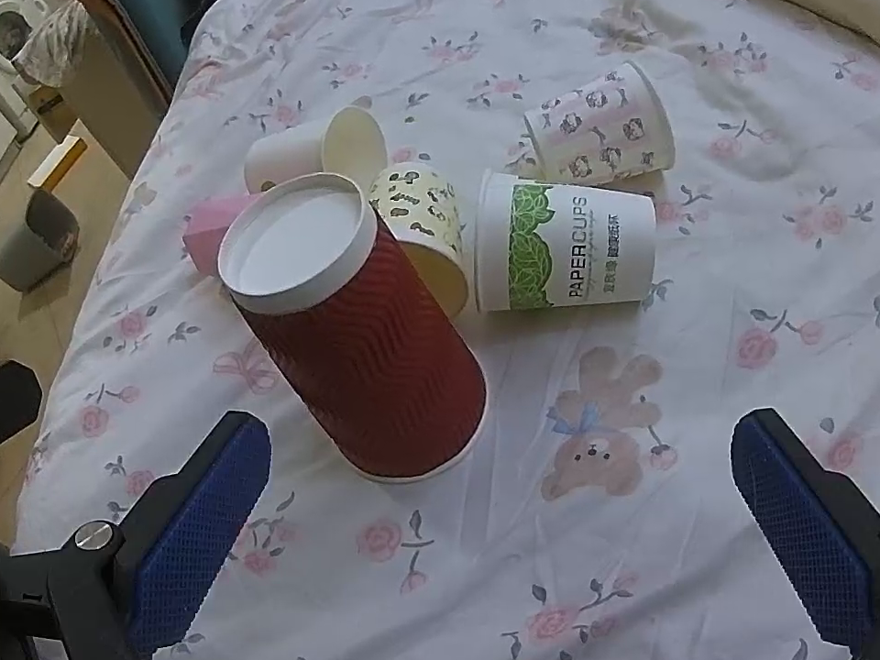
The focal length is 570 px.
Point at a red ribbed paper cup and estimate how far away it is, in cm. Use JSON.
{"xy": [311, 268], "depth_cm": 17.2}
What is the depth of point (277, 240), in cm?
18.7
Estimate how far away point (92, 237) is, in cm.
126.9
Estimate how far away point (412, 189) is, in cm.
29.2
